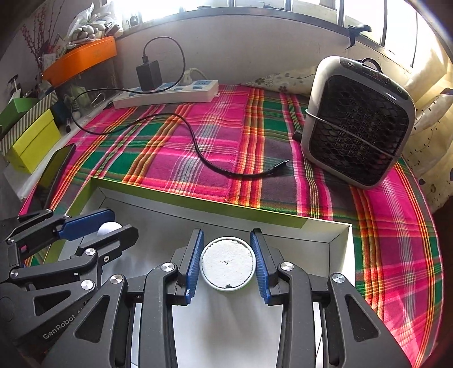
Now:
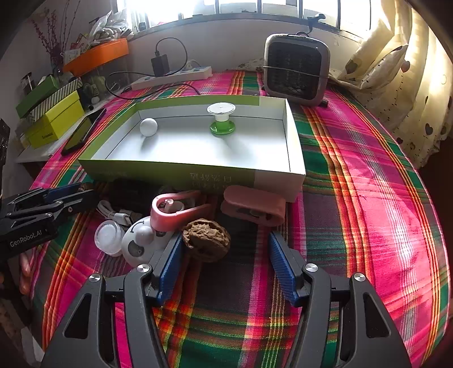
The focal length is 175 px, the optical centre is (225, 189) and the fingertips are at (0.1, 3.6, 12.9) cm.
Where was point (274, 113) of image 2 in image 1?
[321, 236]
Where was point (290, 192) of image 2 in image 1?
out of view
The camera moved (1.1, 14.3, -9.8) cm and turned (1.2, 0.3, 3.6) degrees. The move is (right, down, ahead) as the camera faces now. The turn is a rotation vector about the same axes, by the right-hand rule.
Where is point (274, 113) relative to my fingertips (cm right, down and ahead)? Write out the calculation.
Same point in image 1: (321, 236)
Lens distortion: too large to triangulate
Estimated depth ≈ 22.0 cm
Right of the camera ≈ 6.8 cm
Down from the camera ≈ -10.7 cm
Offset = (right, down, depth) - fingertips = (6.8, -10.7, 22.0) - (0.1, 3.6, 12.9) = (6.7, -14.3, 9.1) cm
Between the fingers? no
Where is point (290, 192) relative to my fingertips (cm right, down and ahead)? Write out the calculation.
Same point in image 1: out of view, so can't triangulate
Estimated depth ≈ 12.8 cm
Right of the camera ≈ 5.0 cm
Down from the camera ≈ 0.2 cm
Offset = (right, down, depth) - fingertips = (5.0, 0.2, 12.8) - (0.1, 3.6, 12.9) = (4.9, -3.4, -0.1) cm
Between the fingers? no
